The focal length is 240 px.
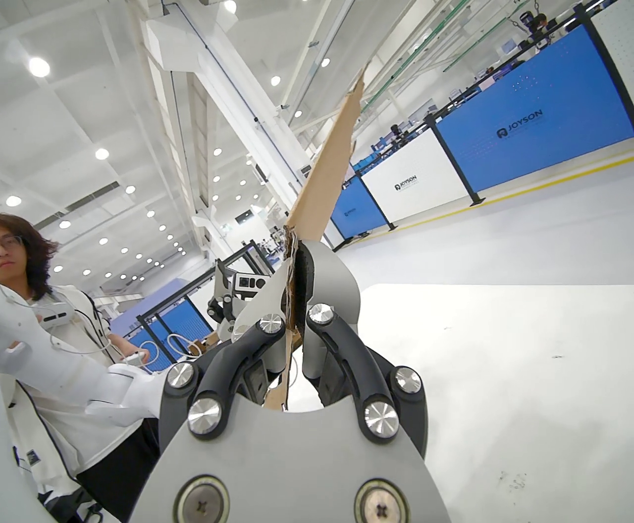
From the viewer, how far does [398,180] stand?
3383 mm

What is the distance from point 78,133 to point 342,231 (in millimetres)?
4386

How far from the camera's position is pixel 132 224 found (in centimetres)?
542.8

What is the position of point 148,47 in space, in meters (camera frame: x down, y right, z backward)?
(-2.504, -1.853, -2.719)

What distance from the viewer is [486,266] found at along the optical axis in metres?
1.676

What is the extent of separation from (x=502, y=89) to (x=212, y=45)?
3.277 m

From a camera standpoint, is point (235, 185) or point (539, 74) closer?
point (539, 74)

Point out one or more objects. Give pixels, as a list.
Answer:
- cardboard (320,179)

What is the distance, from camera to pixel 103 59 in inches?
105.58

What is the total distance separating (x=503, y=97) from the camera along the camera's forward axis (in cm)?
202.0

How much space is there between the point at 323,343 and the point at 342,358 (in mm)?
11

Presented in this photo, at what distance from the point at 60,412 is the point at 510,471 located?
955mm

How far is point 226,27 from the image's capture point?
3.017 m

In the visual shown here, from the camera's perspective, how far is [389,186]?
3.548 meters

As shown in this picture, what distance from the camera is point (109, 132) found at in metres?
3.503

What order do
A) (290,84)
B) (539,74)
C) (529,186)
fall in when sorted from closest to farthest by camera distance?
(539,74)
(529,186)
(290,84)

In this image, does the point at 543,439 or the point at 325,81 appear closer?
the point at 543,439

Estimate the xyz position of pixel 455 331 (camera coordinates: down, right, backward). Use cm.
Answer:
(14.2, 27.9, -41.8)
